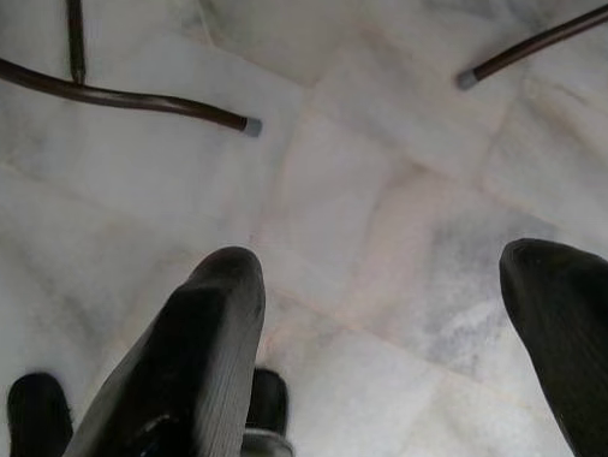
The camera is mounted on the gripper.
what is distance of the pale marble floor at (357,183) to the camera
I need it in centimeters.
About 71.0 cm
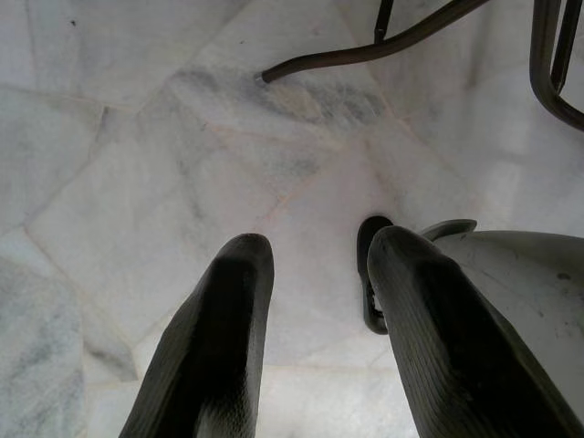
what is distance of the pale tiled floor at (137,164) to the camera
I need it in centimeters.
About 71.1 cm
